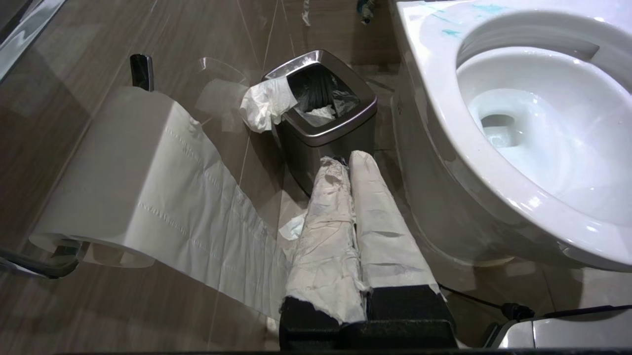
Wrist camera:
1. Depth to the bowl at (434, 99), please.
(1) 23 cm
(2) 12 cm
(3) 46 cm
3
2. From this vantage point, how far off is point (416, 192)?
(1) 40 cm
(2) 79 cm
2
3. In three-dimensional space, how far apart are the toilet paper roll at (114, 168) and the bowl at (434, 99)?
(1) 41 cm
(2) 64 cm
1
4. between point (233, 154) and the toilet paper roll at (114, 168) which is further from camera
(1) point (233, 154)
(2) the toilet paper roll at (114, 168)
1
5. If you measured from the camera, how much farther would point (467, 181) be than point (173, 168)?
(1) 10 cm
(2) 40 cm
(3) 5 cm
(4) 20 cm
4
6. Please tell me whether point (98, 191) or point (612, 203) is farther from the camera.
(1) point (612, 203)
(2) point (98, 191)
1
